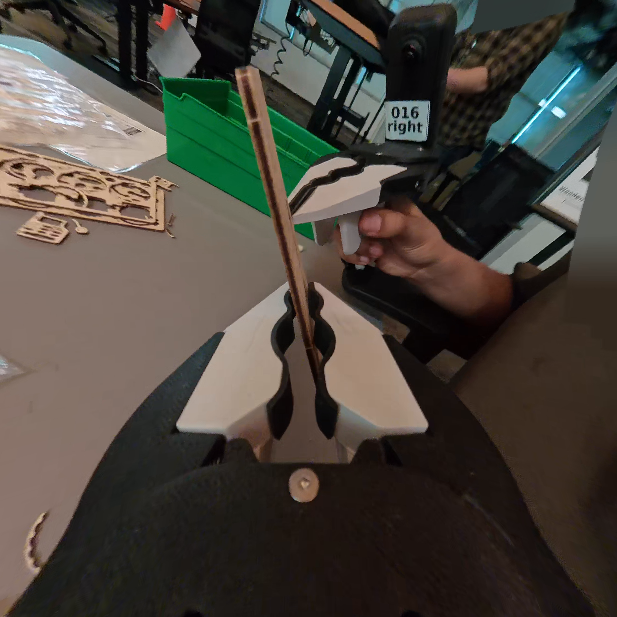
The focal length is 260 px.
Q1. distance from camera to the green bin @ 217,140? Use mm.
A1. Approximately 368 millimetres.

Q2. distance from camera to the wooden sheet @ 267,173? Use mm.
A2. Approximately 79 millimetres.

Q3. distance from camera to the worktop @ 133,300? Use mm.
A3. Approximately 232 millimetres.

Q4. distance from camera to the surface at 22,195? Use mm.
A4. Approximately 243 millimetres.

Q5. distance from camera to the surface at 190,391? Use mm.
A5. Approximately 73 millimetres.

